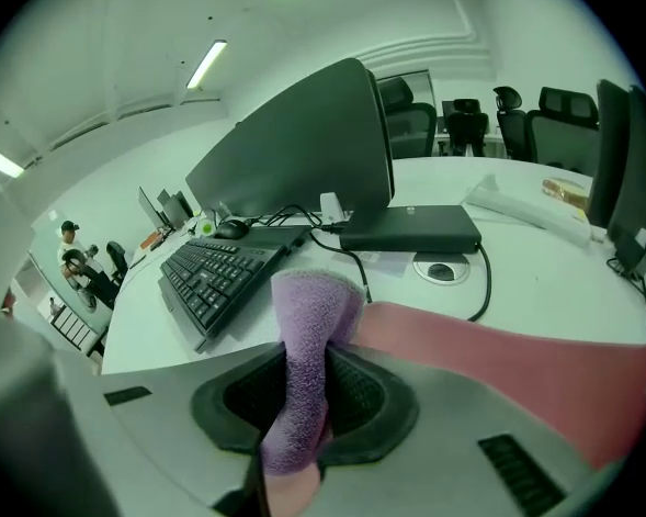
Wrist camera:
the spot at (291, 157) camera depth = 0.28 m.
pixel of the purple cloth = (313, 301)
true distance the spot at (383, 256) to the spot at (270, 233) = 0.21 m.
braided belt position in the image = Not in the image.
